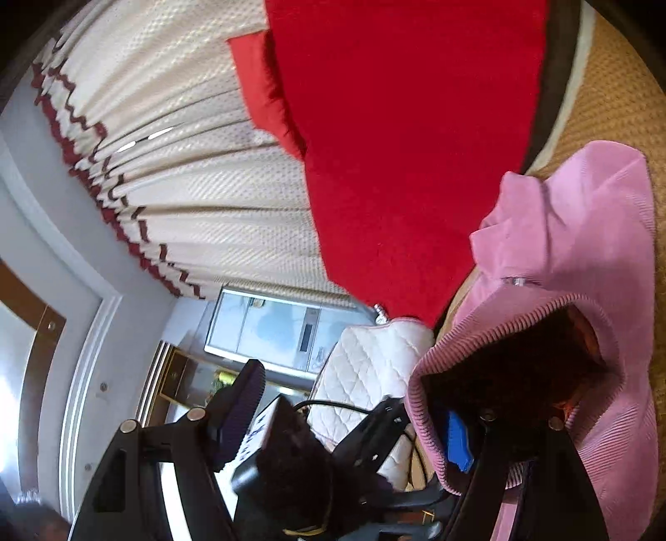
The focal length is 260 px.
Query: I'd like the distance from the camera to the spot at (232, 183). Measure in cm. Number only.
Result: 108
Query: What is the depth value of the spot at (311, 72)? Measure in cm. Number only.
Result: 40
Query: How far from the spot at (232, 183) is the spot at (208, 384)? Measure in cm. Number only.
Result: 179
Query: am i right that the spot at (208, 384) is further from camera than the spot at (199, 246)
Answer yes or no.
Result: Yes
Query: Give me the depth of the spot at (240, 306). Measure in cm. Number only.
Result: 191
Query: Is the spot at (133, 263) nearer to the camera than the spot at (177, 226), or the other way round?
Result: spot at (177, 226)
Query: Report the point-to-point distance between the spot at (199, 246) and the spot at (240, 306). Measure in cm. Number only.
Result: 58
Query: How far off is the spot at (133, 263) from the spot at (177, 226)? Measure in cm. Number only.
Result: 106
